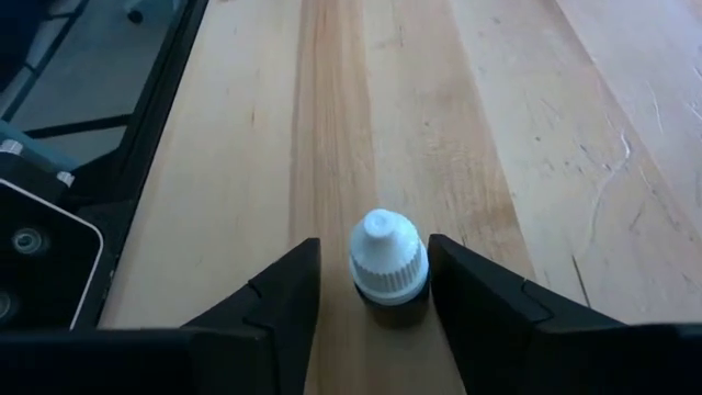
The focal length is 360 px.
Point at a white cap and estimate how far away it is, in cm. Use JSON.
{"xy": [388, 262], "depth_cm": 7.2}
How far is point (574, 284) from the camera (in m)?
0.083
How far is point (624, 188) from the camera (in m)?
0.092
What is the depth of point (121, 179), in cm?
11.6
